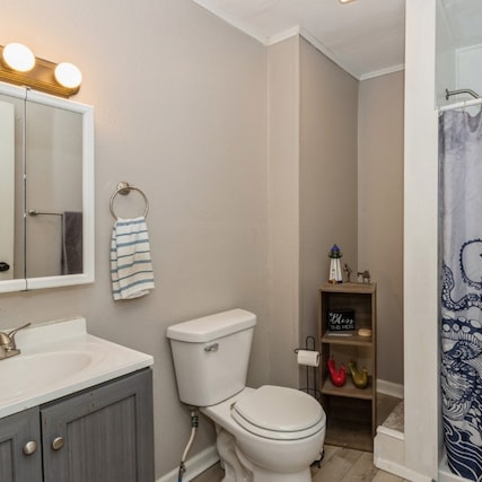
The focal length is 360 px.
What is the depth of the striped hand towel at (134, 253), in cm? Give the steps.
Edges: (125, 218), (134, 299)
Real size: about 34.9 cm
Size in the image = sqrt((134 - 125)^2 + (299 - 218)^2) = 81 px
Depth = focal length * real size / size in the image = 360 * 34.9 / 81 = 155.1 cm
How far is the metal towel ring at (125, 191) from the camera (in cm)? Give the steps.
Edges: (109, 203), (149, 203)
Real size: about 17.5 cm
Size in the image = 149 - 109 = 40 px
Depth = focal length * real size / size in the image = 360 * 17.5 / 40 = 157.5 cm
